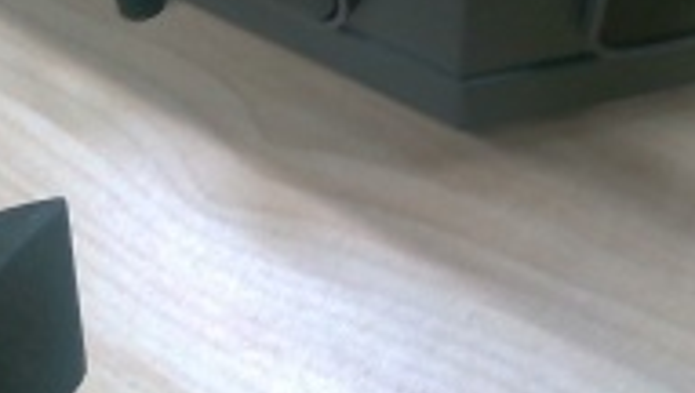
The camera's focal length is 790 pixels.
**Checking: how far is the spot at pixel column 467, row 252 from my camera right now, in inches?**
7.6

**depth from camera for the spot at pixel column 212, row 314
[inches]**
7.4

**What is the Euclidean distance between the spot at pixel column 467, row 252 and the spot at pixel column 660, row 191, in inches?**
2.0

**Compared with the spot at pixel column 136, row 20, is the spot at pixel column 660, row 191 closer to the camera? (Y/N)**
Y

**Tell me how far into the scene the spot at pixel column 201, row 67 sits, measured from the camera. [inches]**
9.1

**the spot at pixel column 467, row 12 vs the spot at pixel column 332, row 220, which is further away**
spot at pixel column 332, row 220

